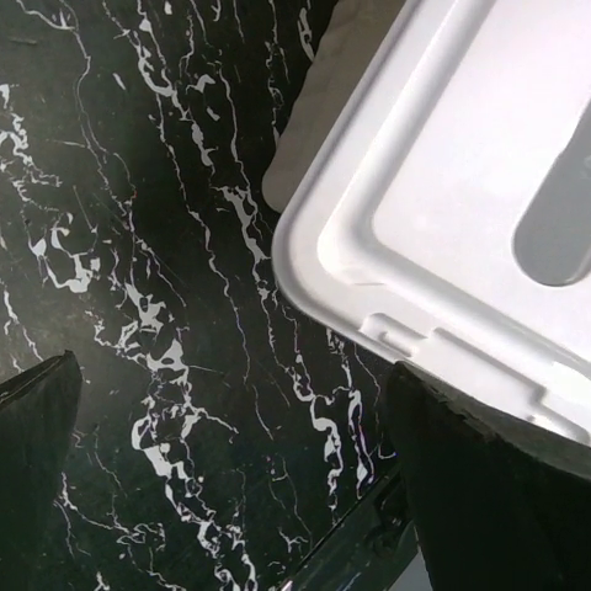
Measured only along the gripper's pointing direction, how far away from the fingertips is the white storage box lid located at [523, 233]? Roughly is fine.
8 centimeters
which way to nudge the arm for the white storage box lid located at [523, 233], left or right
right
